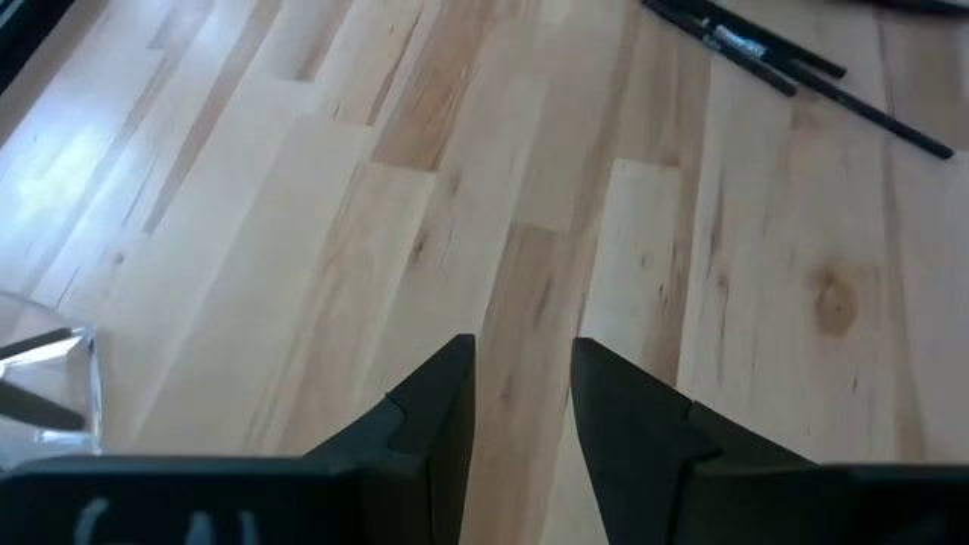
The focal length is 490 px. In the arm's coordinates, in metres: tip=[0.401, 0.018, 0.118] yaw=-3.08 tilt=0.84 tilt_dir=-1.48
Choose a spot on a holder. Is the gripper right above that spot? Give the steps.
Holder: pixel (53, 380)
Going straight down, the gripper lands at: (522, 443)
Gap right in the image ≈ -0.209 m
Gap up in the image ≈ 0.027 m
Image right, in the arm's axes = (cos(yaw), sin(yaw)) = (cos(-3.08), sin(-3.08)) = (-0.998, -0.062)
Image up, in the arm's axes = (-sin(yaw), cos(yaw)) = (0.062, -0.998)
Move = gap right · image right + gap up · image up = -0.209 · (-0.998, -0.062) + 0.027 · (0.062, -0.998) = (0.210, -0.014) m
Goal = tip + move = (0.401, 0.018) + (0.210, -0.014) = (0.611, 0.004) m
Length of the move = √(0.210² + (-0.014)²) = 0.210 m
Lined up (within 0.02 m)? 0.210 ≥ 0.02, so no
